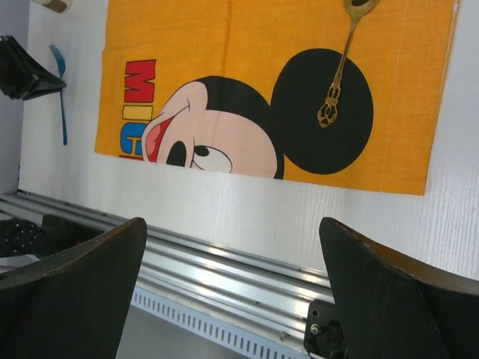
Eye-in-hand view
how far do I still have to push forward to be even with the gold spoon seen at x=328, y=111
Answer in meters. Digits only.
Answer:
0.232
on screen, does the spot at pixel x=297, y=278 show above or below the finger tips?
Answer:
Below.
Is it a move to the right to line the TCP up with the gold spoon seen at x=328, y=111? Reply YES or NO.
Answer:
YES.
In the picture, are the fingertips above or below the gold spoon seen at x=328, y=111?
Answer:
Below.
